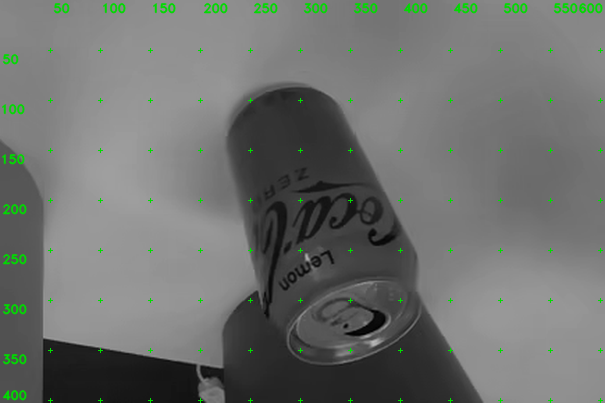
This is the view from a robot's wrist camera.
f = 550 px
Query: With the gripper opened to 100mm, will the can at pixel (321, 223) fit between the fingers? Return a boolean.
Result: true
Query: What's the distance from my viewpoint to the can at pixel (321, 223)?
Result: 215mm, roughly.
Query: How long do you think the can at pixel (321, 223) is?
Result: Approximately 134mm.
